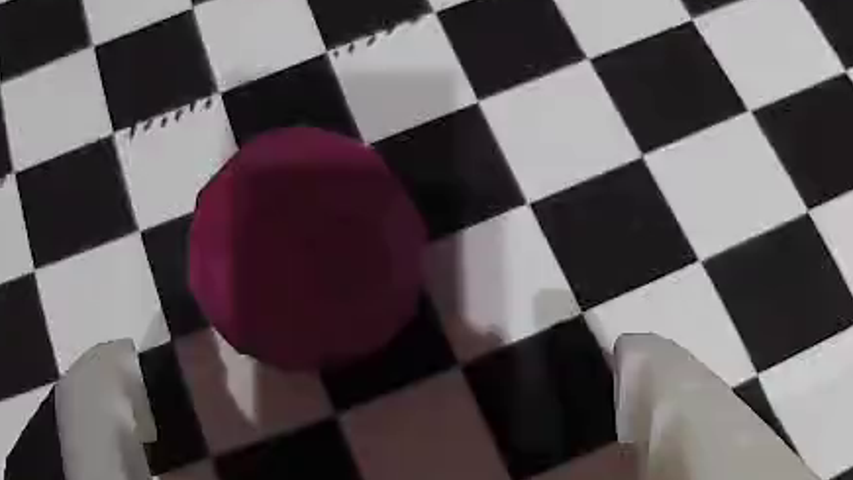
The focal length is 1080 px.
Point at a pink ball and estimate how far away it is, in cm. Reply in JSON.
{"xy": [308, 240], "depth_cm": 13.6}
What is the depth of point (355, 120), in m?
0.177
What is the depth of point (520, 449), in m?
0.153
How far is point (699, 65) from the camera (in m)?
0.181
